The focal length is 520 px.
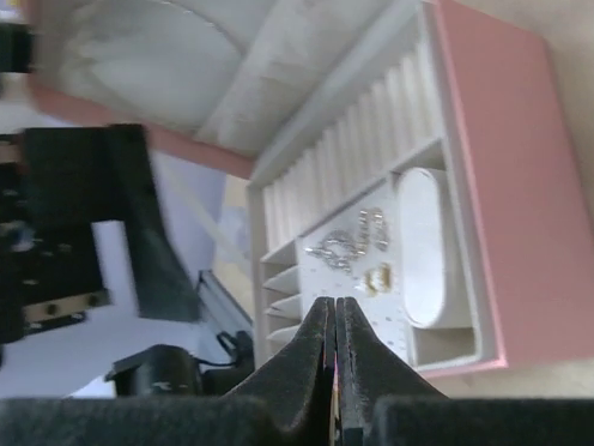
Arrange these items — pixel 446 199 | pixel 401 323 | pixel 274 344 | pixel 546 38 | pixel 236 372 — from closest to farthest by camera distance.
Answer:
pixel 446 199, pixel 401 323, pixel 546 38, pixel 274 344, pixel 236 372

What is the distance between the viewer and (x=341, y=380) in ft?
0.275

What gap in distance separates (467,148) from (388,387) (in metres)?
0.157

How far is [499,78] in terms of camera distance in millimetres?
243

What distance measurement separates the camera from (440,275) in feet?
0.697

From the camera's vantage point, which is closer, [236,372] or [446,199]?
[446,199]

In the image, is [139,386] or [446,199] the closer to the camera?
[446,199]

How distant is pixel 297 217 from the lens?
37.6 cm

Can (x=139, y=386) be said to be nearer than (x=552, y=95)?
No

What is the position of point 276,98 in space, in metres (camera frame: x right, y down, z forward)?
(-0.013, -0.080, 0.344)

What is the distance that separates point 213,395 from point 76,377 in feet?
1.071

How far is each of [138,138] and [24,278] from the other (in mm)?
90

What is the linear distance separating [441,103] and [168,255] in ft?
0.451

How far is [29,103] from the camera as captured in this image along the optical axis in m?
0.280

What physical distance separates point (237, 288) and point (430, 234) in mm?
481

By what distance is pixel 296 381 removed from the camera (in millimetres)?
84

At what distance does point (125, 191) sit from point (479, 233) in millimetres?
172

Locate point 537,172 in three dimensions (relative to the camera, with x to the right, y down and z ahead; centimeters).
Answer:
(11.1, -2.4, 23.2)

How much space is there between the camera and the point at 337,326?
0.374 ft

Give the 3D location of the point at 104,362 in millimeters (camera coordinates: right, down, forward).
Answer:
(-273, 200, 755)

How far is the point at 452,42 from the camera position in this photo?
0.234 m

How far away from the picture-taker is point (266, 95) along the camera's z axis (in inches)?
13.40

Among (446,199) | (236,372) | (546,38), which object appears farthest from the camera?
(236,372)
